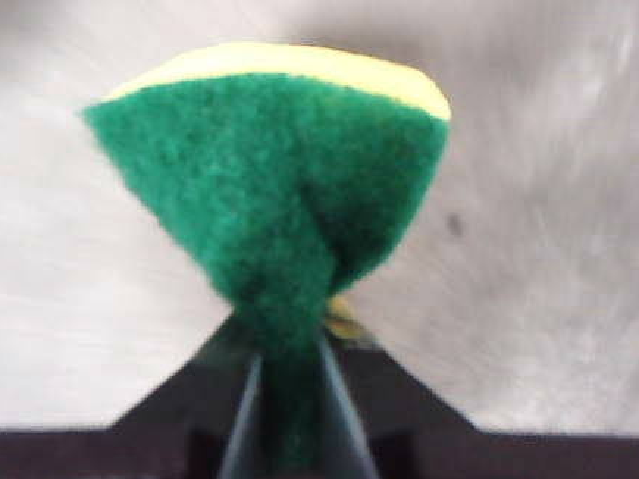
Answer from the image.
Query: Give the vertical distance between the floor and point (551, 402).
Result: ~0.0 centimeters
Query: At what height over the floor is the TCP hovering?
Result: ~3.6 centimeters
